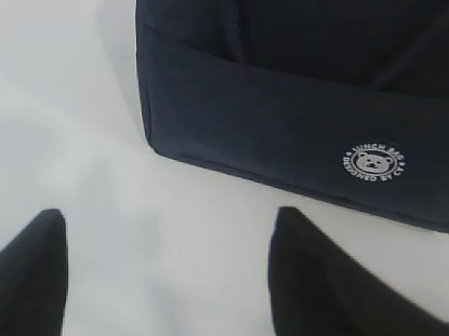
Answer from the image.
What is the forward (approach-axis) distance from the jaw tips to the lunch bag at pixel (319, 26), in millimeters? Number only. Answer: 165
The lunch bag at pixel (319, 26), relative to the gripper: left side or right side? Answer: right
